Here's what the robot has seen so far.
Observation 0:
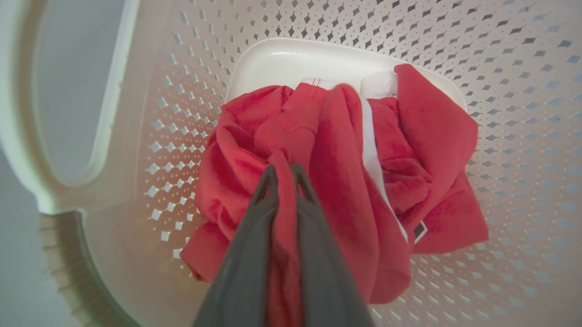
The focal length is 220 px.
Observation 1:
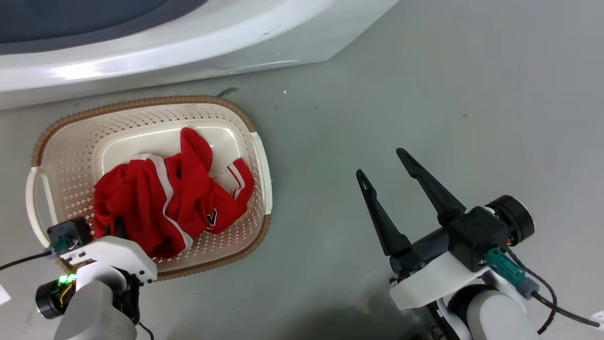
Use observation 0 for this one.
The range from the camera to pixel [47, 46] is 261 mm.
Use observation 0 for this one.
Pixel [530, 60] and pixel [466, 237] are 153 mm apart.
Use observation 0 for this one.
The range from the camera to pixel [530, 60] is 165 mm.
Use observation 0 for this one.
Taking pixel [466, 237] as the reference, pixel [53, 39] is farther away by 72 mm.
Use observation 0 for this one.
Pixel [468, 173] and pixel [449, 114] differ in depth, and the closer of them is pixel [449, 114].
